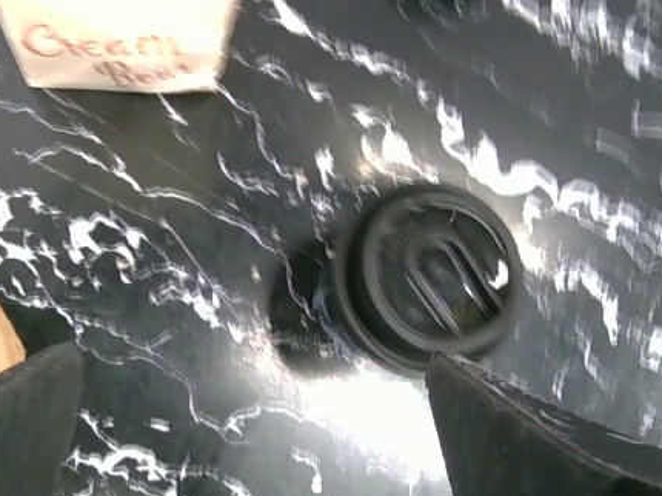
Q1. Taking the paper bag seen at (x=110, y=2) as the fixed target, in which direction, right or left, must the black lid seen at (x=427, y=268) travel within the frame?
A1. left

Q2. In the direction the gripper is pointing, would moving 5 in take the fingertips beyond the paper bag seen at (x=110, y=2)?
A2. no

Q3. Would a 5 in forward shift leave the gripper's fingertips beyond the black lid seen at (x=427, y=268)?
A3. yes

